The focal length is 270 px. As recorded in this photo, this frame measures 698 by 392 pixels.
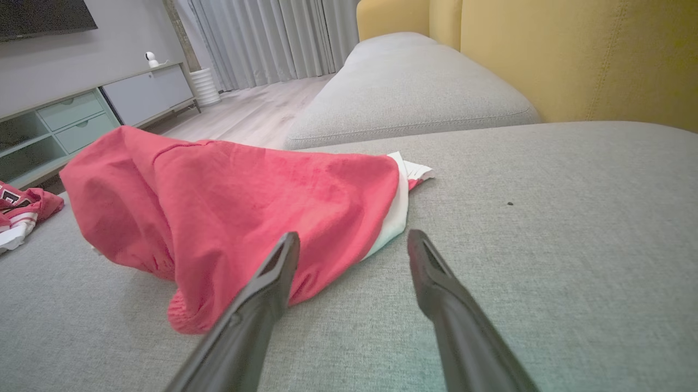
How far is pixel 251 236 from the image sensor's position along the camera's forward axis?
0.614ft

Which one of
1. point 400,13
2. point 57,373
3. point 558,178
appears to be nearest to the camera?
point 57,373

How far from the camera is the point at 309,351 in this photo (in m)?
0.150

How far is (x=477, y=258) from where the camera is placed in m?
0.178

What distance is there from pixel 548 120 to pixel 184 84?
307.5 centimetres

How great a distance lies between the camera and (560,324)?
0.138 metres

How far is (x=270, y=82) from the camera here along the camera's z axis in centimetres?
356.8

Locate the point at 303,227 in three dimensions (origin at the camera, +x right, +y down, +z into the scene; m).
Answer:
(-0.031, 0.007, 0.185)

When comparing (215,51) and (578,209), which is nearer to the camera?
(578,209)

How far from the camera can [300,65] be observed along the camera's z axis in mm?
3402

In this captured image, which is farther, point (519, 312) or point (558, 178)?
point (558, 178)

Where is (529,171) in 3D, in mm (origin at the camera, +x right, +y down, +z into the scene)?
(170, -44, 250)

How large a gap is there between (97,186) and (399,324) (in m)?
0.207

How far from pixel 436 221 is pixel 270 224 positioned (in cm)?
12.7

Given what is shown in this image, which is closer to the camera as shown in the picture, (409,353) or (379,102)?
(409,353)

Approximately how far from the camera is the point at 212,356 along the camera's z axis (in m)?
0.060

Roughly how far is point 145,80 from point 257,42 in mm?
1656

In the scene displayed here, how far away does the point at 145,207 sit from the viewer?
170mm

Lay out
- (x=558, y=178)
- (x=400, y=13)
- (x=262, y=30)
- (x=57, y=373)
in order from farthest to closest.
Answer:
(x=262, y=30) → (x=400, y=13) → (x=558, y=178) → (x=57, y=373)

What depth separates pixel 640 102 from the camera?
1.334 feet

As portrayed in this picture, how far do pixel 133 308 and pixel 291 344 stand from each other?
0.134 m

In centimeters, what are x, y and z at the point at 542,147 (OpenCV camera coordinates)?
(21.1, -7.7, 28.9)

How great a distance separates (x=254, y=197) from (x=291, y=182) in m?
0.032
